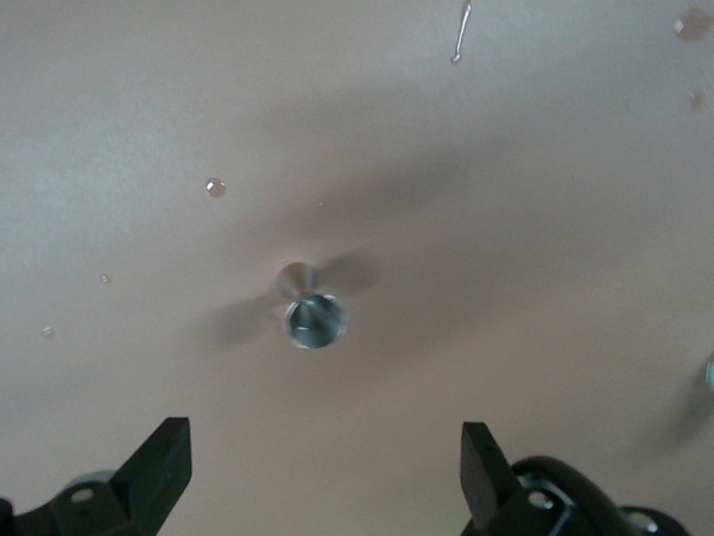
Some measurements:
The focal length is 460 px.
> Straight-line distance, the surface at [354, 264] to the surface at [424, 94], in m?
0.187
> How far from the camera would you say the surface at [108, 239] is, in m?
0.422
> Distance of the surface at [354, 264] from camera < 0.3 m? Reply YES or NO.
NO.
